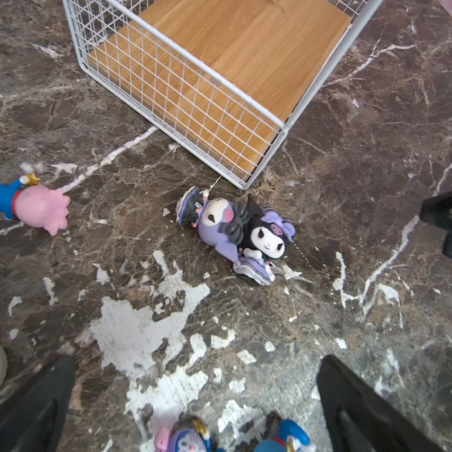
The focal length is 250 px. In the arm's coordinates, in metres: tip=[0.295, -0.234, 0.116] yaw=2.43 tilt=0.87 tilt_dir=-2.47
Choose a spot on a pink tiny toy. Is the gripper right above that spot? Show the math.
Pink tiny toy: pixel (32, 205)
Going straight down, the gripper lands at: (166, 350)
Gap right in the picture ≈ -0.100 m
Gap up in the picture ≈ 0.092 m
Picture right, in the arm's axes = (cos(yaw), sin(yaw)) = (cos(2.43), sin(2.43)) = (-0.757, 0.653)
Picture up, in the arm's axes = (-sin(yaw), cos(yaw)) = (-0.653, -0.757)
Move = gap right * picture right + gap up * picture up = -0.100 * (-0.757, 0.653) + 0.092 * (-0.653, -0.757) = (0.016, -0.135) m
Target = tip + move = (0.295, -0.234) + (0.016, -0.135) = (0.311, -0.369) m
Length of the move = sqrt(0.016^2 + (-0.135)^2) = 0.136 m
Lined up (within 0.02 m)? 0.136 >= 0.02, so no
